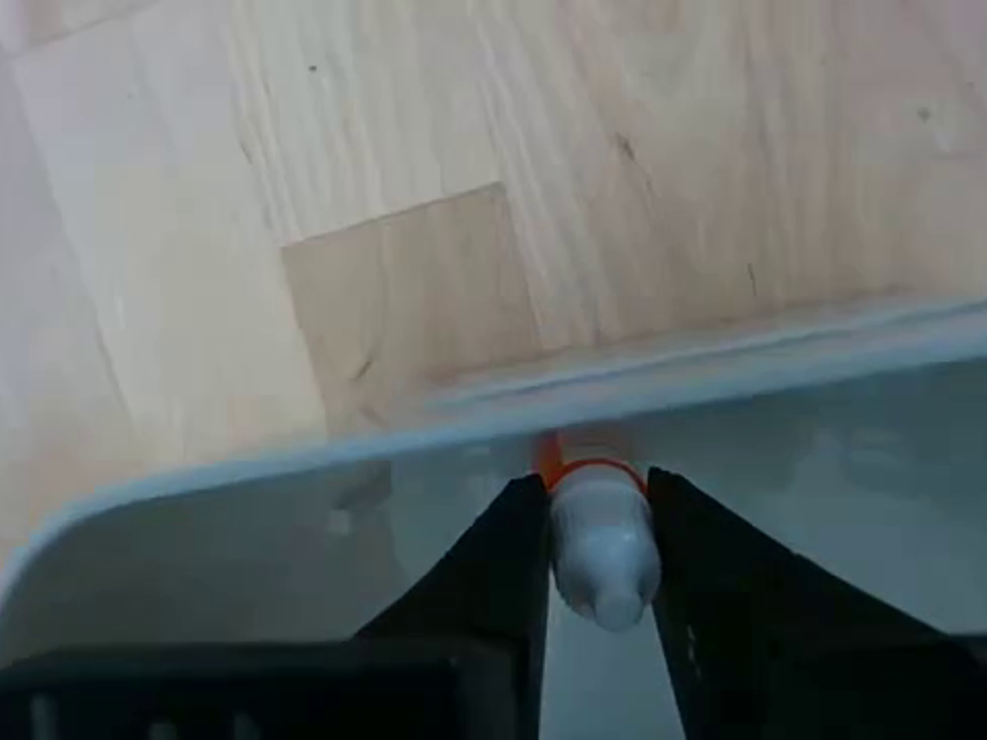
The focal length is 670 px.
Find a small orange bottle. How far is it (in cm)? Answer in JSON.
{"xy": [599, 539], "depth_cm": 8.4}
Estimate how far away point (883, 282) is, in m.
0.113
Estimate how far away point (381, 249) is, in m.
0.126
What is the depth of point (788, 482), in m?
0.118
